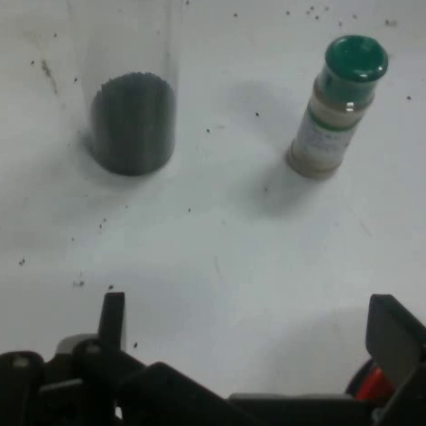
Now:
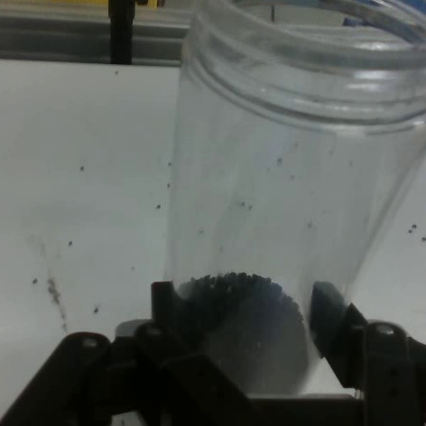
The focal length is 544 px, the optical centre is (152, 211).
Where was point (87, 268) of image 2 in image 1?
[68, 52]
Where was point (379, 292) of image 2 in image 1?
[274, 57]
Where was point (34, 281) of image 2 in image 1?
[32, 62]
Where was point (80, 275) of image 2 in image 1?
[64, 57]
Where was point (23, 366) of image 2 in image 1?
[31, 115]
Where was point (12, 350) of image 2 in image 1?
[22, 106]
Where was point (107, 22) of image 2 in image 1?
out of view
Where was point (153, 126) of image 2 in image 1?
out of view
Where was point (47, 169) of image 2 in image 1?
out of view
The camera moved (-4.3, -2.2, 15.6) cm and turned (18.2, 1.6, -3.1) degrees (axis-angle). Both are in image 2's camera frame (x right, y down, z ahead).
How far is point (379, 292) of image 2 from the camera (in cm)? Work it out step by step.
In image 1: (274, 57)
Lens distortion: small
Without the rotation = (274, 57) rotated by (-18.2, -1.6, 3.1) degrees = (257, 240)
Shift in x = 257 - 379 = -122 px
Pixels from centre = 257 - 152 = 105 px
Depth = (focal length × move right - pixels from centre × move ahead) / shift = (544 × (-4.3) - 105 × 15.6) / (-122) = (-2339.2 - 1638) / (-122) = -3977.2 / (-122) = 32.6 cm
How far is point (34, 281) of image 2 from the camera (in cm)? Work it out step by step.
In image 1: (32, 62)
Lens distortion: small
Without the rotation = (32, 62) rotated by (-18.2, -1.6, 3.1) degrees = (24, 232)
Shift in y = 232 - 281 = -49 px
Pixels from centre = 232 - 211 = 21 px
Depth = (focal length × move down - pixels from centre × move ahead) / shift = (544 × (-2.2) - 21 × 15.6) / (-49) = (-1196.8 - 327.6) / (-49) = -1524.4 / (-49) = 31.1 cm
